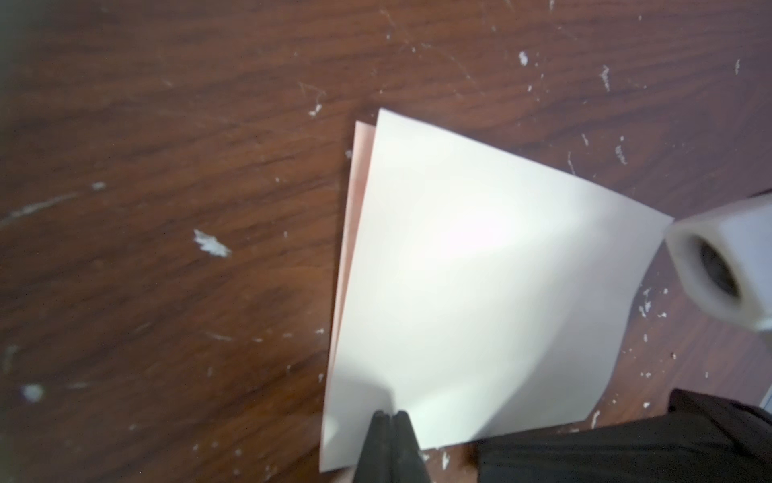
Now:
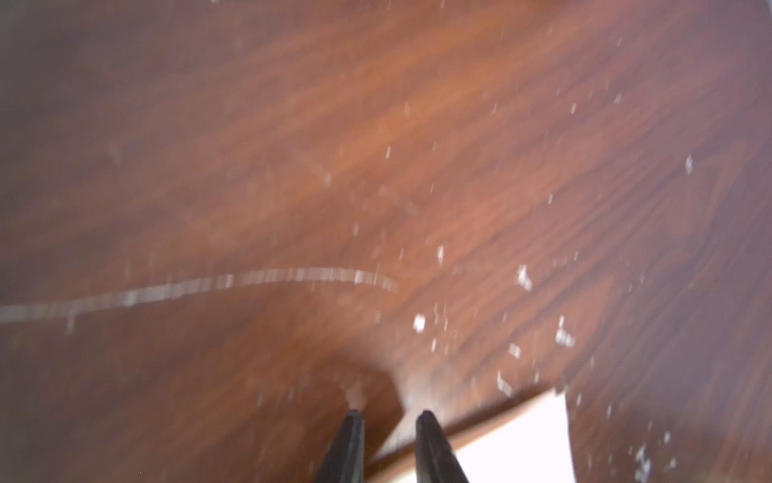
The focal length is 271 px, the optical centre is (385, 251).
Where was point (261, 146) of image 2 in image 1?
out of view
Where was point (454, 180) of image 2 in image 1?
out of view
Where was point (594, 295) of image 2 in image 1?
[653, 142]
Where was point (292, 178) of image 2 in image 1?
out of view
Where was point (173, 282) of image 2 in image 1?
out of view
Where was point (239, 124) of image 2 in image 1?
out of view
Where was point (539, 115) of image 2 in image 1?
out of view
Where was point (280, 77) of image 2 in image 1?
out of view
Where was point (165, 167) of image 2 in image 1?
out of view
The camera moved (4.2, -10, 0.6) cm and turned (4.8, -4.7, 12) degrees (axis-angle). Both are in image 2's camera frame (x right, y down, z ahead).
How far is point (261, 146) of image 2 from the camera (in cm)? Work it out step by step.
In image 1: out of view, so can't triangulate
Depth ≈ 9.2 cm
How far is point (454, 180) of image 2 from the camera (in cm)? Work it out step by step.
In image 1: out of view, so can't triangulate
Depth ≈ 11.8 cm
